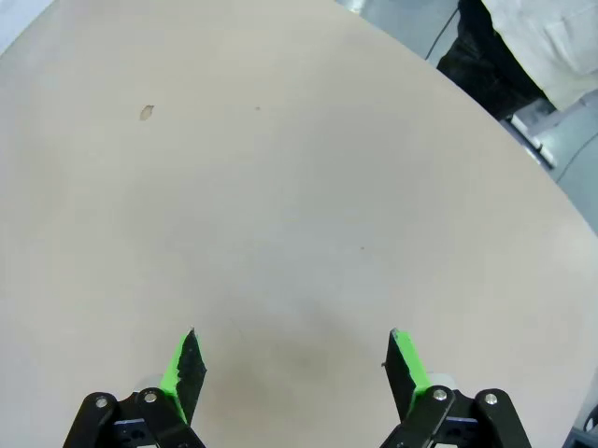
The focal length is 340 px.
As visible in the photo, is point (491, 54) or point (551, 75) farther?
point (491, 54)

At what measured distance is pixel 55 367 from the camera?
0.686 feet

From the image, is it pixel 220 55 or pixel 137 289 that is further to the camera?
pixel 220 55

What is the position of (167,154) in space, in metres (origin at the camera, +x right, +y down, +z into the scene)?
(-0.107, -0.067, 0.257)

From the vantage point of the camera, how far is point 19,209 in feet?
0.742

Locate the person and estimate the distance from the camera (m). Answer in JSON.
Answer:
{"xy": [486, 47], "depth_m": 0.497}

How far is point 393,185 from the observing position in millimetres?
284

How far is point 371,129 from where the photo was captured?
29.1 cm

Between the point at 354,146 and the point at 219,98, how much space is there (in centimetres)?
12.5

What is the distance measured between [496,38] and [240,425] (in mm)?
682

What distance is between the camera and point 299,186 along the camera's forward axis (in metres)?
0.269

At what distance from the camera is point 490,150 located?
12.28 inches

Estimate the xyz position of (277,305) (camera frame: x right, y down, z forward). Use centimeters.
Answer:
(-1.6, 5.2, 24.9)

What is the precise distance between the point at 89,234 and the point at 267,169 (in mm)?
155

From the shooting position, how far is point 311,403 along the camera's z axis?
9.40 inches

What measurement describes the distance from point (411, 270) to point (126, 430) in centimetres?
24.3

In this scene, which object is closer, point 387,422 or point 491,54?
point 387,422

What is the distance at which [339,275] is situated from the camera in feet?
0.857
